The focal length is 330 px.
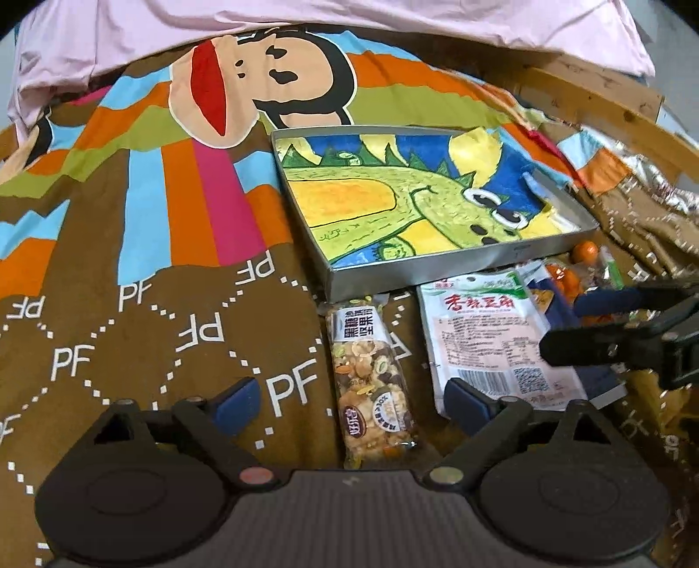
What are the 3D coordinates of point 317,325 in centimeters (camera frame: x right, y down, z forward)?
(-2.3, 1.5, 21.4)

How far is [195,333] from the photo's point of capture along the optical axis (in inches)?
7.35

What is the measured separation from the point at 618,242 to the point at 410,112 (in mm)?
360

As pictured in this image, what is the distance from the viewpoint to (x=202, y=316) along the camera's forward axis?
19.8 centimetres

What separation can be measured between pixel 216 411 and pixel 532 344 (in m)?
0.20

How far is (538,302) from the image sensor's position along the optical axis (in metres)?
0.23

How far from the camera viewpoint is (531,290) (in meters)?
0.25

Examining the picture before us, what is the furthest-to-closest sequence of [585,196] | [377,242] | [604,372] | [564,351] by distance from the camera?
[585,196] → [377,242] → [604,372] → [564,351]

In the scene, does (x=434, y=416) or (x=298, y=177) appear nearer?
(x=434, y=416)

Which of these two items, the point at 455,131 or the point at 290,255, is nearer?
the point at 290,255

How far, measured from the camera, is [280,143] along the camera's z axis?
1.174 feet

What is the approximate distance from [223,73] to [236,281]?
1.164 feet

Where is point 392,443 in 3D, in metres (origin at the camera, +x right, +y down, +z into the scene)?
(0.020, 0.068, 0.146)

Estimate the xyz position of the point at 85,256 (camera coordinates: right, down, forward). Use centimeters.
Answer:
(-22.3, -3.9, 20.0)

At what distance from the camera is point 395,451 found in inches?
5.66

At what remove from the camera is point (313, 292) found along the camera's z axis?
0.24m

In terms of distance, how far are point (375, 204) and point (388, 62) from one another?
329 millimetres

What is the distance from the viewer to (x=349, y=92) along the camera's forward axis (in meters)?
0.41

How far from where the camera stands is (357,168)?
0.37m

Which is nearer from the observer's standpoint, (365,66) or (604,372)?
(604,372)

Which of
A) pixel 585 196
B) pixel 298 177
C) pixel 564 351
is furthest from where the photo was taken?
pixel 585 196

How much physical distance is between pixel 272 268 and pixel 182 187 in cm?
15.5

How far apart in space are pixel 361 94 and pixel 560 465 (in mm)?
506
